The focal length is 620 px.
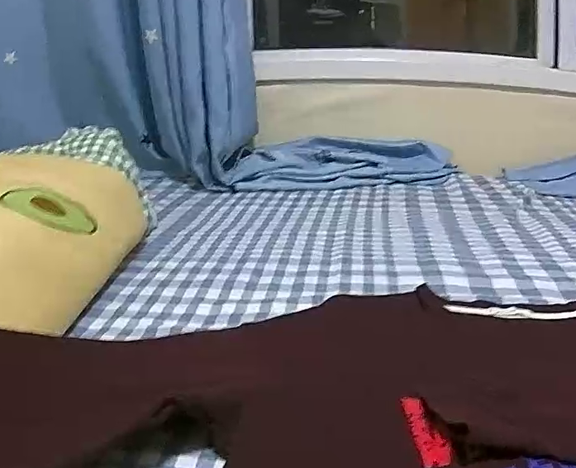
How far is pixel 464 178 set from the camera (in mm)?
1447

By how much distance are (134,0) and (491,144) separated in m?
0.95

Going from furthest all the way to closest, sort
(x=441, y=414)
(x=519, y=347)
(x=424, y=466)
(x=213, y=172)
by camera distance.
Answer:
(x=213, y=172), (x=519, y=347), (x=441, y=414), (x=424, y=466)

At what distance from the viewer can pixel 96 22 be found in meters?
1.37

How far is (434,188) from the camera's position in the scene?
53.38 inches

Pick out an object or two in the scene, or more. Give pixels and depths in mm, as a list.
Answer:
- avocado pillow (32, 225): 697 mm
- checked bed (379, 241): 979 mm
- maroon long-sleeve shirt (379, 456): 431 mm

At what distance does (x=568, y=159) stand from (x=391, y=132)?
45.4 centimetres

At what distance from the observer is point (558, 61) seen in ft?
4.93

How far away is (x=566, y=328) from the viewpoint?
2.109 feet

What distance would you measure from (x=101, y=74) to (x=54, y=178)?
69.1cm

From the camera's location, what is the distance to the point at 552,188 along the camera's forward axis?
135.2 centimetres

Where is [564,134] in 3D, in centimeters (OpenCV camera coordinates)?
(71.4, -28.4, 148.5)

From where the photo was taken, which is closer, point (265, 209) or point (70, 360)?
point (70, 360)

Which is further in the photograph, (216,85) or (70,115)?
(70,115)

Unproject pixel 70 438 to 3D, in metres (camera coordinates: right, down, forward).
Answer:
(-0.162, 0.145, 0.414)

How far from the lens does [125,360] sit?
1.686 feet

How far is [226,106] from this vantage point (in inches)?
53.54

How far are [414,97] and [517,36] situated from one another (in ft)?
1.21
